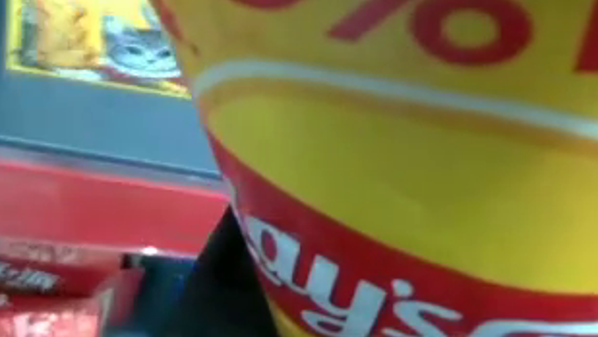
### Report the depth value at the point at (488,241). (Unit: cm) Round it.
5 centimetres

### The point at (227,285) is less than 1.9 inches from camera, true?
No

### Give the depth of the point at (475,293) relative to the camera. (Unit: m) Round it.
0.06 metres

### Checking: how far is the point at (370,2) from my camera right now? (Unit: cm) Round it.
4 centimetres

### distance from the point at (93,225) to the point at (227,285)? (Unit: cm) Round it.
27 centimetres

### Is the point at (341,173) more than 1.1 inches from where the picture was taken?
Yes

